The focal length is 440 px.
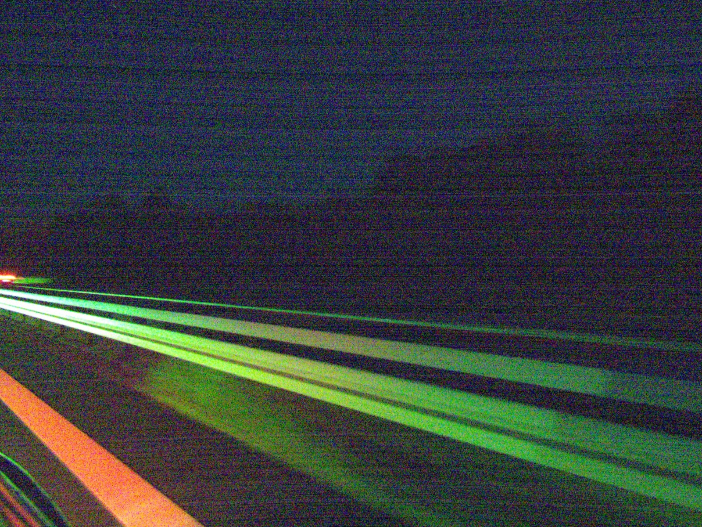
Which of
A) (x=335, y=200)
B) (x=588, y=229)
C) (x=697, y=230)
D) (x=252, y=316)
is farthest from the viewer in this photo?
(x=335, y=200)

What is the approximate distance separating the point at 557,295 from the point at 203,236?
45459 millimetres

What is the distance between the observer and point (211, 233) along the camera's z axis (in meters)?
53.4

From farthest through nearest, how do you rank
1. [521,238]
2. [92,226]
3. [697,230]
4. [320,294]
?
1. [92,226]
2. [320,294]
3. [521,238]
4. [697,230]

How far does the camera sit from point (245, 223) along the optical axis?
1982 inches

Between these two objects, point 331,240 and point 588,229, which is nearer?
point 588,229

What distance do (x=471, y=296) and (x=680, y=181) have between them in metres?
12.3

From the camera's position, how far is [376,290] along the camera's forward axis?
96.2ft

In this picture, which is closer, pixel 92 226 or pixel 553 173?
pixel 553 173

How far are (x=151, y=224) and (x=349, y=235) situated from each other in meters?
40.0

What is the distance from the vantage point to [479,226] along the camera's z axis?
29666 millimetres

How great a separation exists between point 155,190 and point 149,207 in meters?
2.65

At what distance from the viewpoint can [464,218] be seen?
29.8 meters

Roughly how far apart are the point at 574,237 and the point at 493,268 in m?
5.14

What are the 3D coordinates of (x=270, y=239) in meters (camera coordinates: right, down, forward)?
(-8.38, -2.42, 46.29)

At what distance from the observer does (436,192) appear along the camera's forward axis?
3114cm

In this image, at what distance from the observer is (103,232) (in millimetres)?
78972

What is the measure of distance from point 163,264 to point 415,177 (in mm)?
39041

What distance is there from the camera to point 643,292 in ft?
68.1

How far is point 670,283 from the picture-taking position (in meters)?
19.7

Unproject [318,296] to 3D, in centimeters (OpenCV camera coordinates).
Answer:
(-234, 238, 3239)

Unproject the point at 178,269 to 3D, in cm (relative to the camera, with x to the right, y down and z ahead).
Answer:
(-2230, 75, 5775)

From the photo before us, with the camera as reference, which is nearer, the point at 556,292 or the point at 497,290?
the point at 556,292
